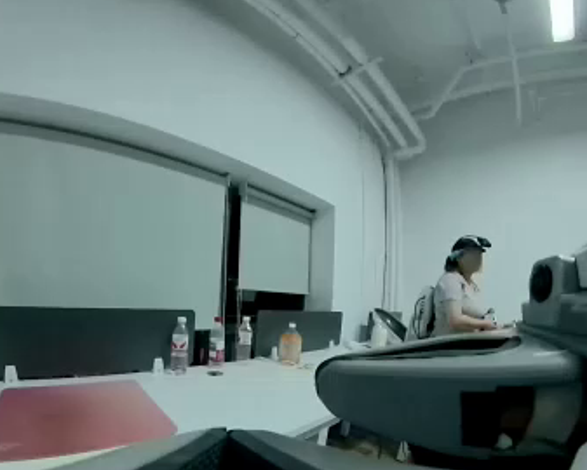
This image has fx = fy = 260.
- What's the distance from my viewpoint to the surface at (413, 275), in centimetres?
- Its depth is about 308.5 cm.
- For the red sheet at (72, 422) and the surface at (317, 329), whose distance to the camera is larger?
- I think the surface at (317, 329).
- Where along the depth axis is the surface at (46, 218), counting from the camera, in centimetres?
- It's about 76.4 cm away.
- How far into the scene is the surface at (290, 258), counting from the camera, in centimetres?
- Estimated at 195.5 cm.
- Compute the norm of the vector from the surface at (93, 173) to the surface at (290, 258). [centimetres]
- Roughly 137.9 cm.
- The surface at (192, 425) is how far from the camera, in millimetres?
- Roughly 493 mm from the viewpoint.
